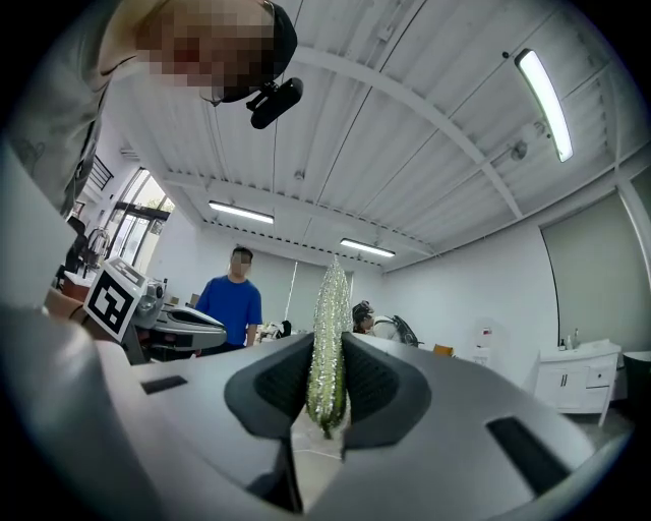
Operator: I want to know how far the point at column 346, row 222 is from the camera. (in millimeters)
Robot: 2553 mm
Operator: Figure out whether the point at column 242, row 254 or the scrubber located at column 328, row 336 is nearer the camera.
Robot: the scrubber located at column 328, row 336
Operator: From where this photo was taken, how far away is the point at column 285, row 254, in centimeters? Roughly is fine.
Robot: 411 cm
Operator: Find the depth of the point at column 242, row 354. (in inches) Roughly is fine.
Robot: 3 in
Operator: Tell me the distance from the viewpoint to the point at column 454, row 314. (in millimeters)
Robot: 2380 mm
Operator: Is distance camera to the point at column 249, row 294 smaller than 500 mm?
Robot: nope
